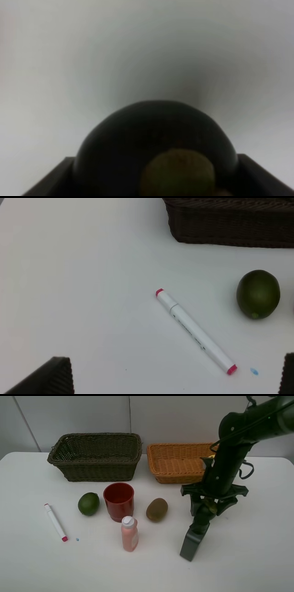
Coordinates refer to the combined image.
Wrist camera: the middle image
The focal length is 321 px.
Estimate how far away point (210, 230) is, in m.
0.529
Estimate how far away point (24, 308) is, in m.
0.447
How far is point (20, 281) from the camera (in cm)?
47.4
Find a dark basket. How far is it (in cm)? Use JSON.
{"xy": [239, 205], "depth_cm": 45.9}
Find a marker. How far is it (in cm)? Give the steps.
Pixel: (194, 331)
Edge pixels: (156, 291), (233, 372)
Size in pixels = sqrt((233 - 156)^2 + (372 - 291)^2) = 112 px
Physical size: about 15.9 cm
Distance from the camera = focal length * physical size / size in pixels = 321 * 15.9 / 112 = 45.6 cm
